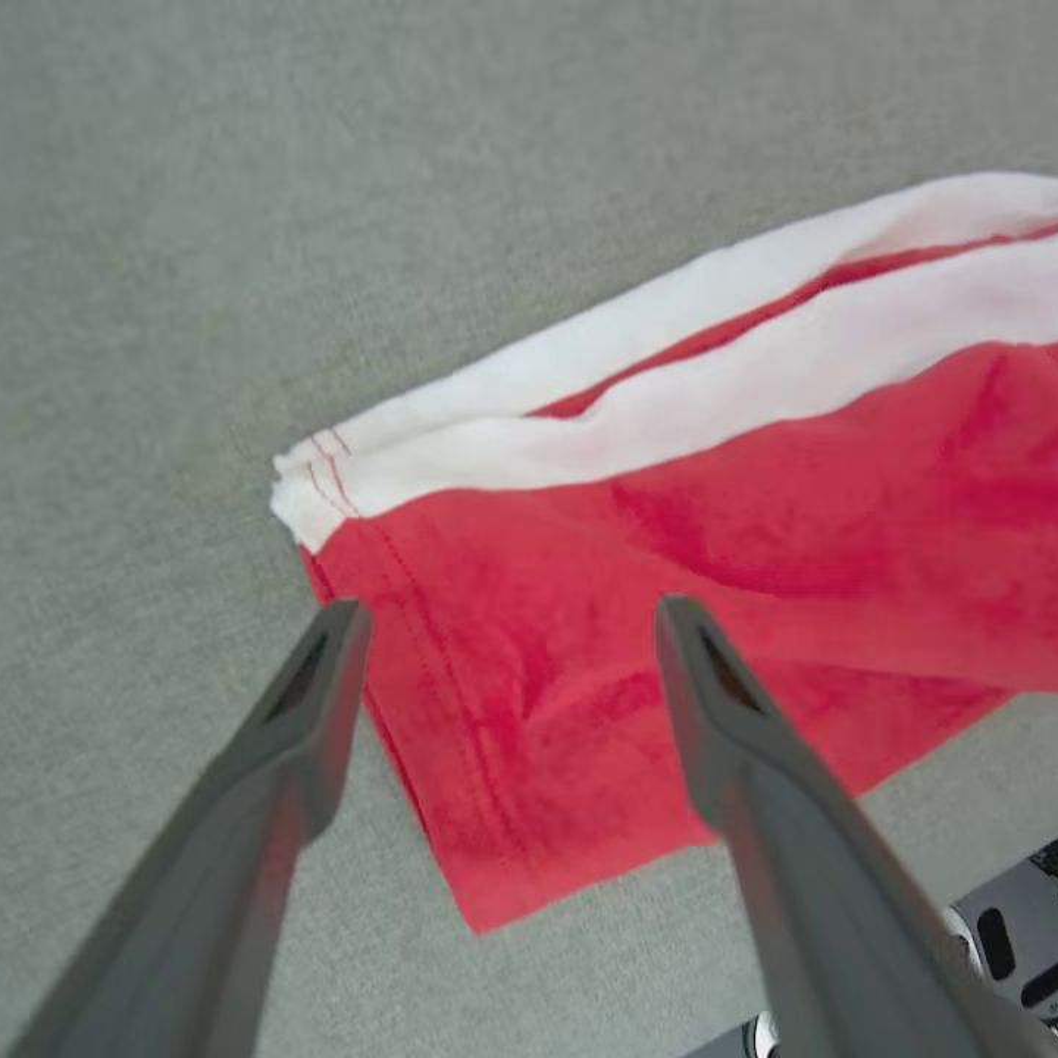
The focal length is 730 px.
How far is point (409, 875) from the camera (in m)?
0.185
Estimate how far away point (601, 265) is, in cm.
18.7
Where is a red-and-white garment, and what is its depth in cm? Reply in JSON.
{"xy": [880, 484], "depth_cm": 18.7}
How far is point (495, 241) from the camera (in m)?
0.183
